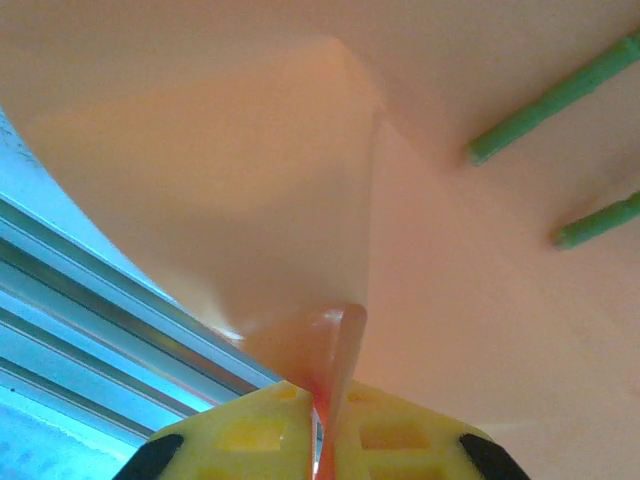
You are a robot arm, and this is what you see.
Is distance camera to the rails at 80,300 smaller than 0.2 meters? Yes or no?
Yes.
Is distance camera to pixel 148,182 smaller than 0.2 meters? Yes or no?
Yes.
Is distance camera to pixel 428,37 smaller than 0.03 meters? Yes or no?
No.
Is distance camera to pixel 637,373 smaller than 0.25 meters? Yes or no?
Yes.
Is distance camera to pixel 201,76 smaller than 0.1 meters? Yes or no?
Yes.
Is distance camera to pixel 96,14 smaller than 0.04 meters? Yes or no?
No.
